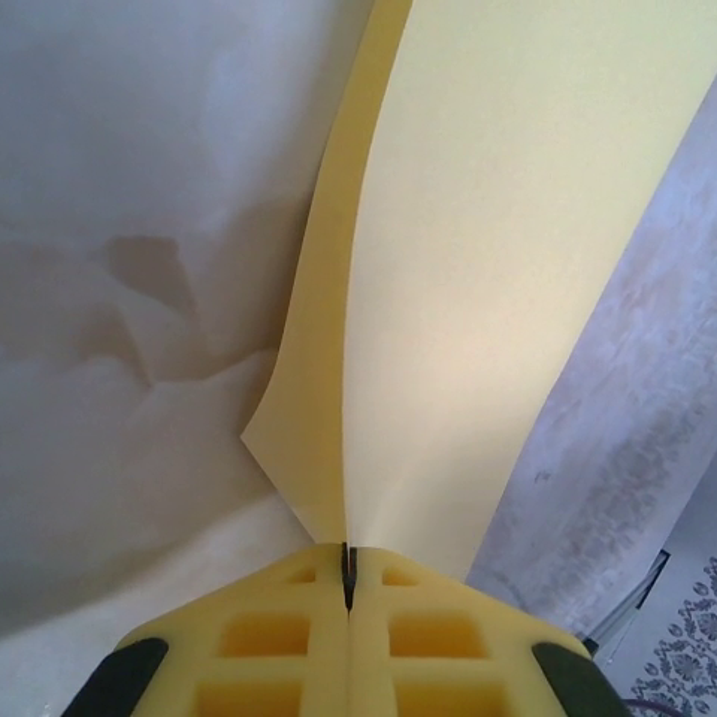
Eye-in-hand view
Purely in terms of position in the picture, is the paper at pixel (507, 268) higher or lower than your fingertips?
higher
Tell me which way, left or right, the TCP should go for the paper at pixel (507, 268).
right
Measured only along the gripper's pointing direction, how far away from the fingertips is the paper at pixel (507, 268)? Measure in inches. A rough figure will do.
2 inches
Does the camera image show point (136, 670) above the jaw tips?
no
